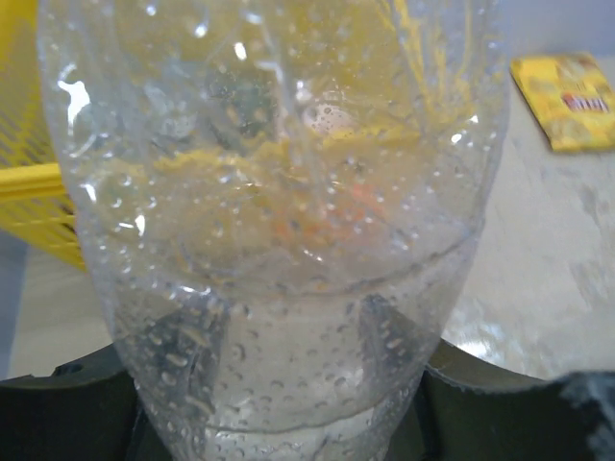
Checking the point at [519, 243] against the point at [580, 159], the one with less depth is the point at [519, 243].
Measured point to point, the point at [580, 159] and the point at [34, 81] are 0.786m apart.
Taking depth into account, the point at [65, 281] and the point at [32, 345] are 0.083m apart.
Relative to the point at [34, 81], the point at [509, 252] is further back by 0.099m.
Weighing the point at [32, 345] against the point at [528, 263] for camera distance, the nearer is the point at [32, 345].
